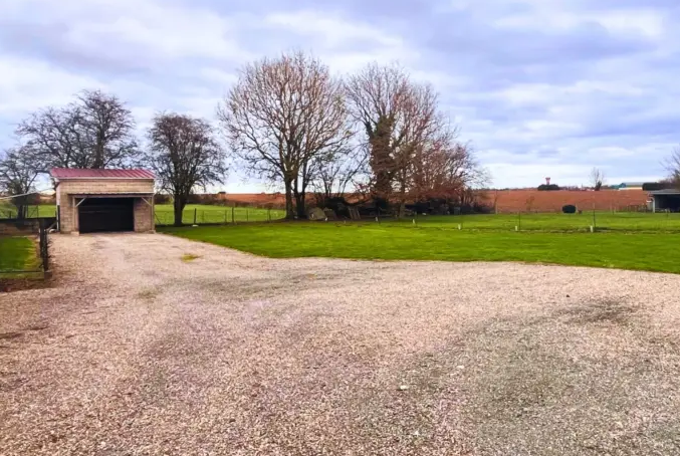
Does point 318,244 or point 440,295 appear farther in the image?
point 318,244

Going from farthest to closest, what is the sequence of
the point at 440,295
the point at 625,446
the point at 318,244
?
the point at 318,244 → the point at 440,295 → the point at 625,446

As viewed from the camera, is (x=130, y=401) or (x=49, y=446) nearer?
(x=49, y=446)

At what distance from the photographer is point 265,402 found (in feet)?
15.2

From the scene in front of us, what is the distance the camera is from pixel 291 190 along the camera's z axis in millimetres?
38343

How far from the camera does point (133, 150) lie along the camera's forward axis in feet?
130

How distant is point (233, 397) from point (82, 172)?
31.2 m

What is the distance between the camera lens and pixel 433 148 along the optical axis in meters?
40.1

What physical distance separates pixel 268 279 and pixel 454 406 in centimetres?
786

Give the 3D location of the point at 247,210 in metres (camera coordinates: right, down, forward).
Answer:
(-8.04, -1.58, 47.89)

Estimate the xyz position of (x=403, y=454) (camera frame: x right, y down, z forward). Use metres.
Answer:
(0.42, 1.48, 3.64)

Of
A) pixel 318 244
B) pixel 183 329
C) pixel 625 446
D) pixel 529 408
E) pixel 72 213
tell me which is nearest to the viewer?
pixel 625 446

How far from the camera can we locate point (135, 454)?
12.1ft

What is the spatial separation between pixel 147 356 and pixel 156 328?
1334 millimetres

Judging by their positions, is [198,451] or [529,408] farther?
[529,408]

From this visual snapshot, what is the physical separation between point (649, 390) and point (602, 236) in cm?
1966

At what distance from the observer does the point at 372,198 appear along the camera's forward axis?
4150 cm

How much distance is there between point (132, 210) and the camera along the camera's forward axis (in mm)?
32890

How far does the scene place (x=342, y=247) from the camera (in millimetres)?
19261

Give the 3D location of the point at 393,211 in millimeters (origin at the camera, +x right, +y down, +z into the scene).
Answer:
(4239, -1353, 43248)

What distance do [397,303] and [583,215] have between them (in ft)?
136

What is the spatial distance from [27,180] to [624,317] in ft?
136

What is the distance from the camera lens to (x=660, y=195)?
5574cm
